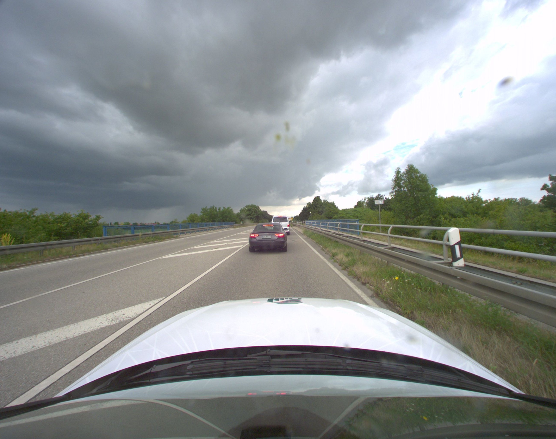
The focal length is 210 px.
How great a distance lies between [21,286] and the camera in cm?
521

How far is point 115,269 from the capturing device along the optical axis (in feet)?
22.2

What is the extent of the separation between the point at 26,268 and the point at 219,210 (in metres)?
40.6

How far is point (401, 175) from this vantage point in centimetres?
1364

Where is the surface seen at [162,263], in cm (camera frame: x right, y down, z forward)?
(-420, 160, 767)

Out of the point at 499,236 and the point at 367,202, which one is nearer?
the point at 499,236

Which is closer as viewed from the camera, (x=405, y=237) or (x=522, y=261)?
(x=405, y=237)

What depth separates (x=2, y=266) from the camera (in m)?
7.06

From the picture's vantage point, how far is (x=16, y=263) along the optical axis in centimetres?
759

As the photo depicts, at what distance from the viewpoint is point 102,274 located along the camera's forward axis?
6.28 m

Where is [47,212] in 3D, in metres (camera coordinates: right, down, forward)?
(-15.02, -0.44, 13.90)

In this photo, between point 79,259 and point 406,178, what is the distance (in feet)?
58.0

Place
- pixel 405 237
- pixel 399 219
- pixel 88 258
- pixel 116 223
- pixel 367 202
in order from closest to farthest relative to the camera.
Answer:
pixel 405 237 < pixel 88 258 < pixel 399 219 < pixel 116 223 < pixel 367 202

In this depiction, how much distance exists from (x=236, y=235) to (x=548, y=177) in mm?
37068

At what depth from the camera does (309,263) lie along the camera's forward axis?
7.16 metres

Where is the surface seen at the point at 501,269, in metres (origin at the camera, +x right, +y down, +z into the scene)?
(5.87, 1.30, 5.38)

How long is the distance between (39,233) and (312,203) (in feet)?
159

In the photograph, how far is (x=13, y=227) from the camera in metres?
10.8

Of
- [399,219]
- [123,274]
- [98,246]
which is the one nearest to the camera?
[123,274]

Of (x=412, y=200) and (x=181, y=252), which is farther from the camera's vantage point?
(x=412, y=200)

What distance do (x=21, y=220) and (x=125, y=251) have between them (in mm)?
5600

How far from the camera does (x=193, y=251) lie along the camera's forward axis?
1062cm

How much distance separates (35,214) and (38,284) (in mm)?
10408
